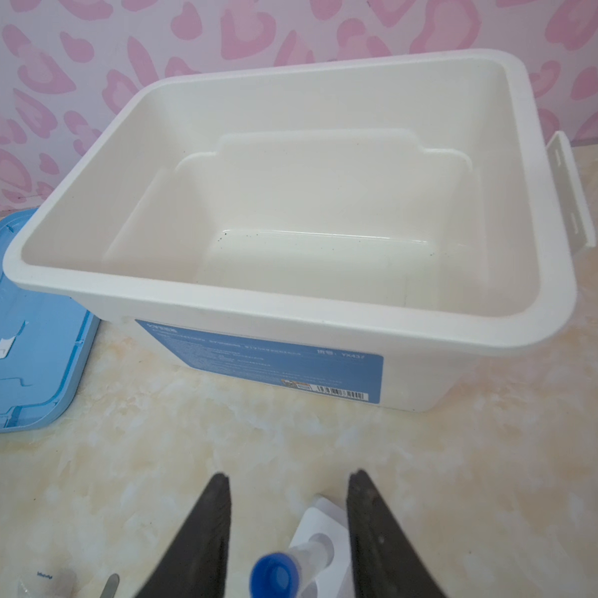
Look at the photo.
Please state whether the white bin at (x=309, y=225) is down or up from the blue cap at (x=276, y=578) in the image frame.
up
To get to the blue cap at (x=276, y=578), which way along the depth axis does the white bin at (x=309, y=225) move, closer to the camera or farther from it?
closer
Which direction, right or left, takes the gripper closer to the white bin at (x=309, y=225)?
right
